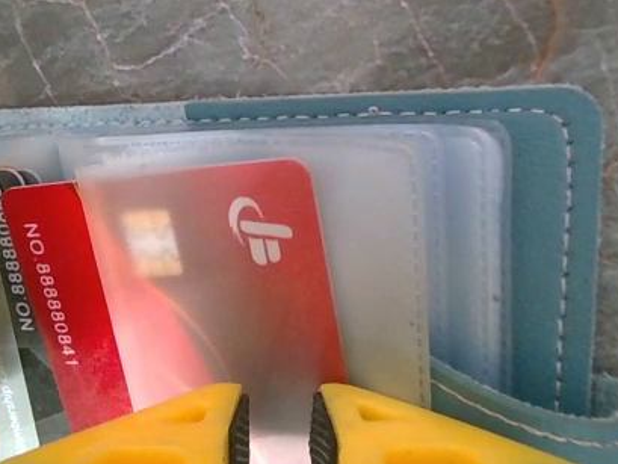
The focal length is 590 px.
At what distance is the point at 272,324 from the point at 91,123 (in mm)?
46

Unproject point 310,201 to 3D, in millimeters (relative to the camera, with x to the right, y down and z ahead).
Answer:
(0, -4, 84)

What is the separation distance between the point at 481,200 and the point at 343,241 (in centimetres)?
2.0

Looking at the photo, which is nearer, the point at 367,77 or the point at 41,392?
the point at 367,77

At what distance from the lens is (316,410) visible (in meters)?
0.089

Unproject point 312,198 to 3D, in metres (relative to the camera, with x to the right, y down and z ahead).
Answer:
(0.000, -0.005, 0.083)

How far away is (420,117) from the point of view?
82 millimetres

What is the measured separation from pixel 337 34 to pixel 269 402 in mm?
59

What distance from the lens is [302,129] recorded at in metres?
0.086

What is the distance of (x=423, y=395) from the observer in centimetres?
8.8

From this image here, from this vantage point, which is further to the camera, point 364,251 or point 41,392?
point 41,392

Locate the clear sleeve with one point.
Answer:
(383, 266)

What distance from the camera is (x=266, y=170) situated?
0.084 meters

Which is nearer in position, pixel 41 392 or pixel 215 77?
pixel 215 77

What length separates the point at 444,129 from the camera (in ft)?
0.264

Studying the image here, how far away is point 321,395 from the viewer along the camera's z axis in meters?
0.087

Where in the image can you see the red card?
(52, 283)

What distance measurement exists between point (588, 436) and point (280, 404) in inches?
1.75

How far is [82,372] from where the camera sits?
10.5 cm
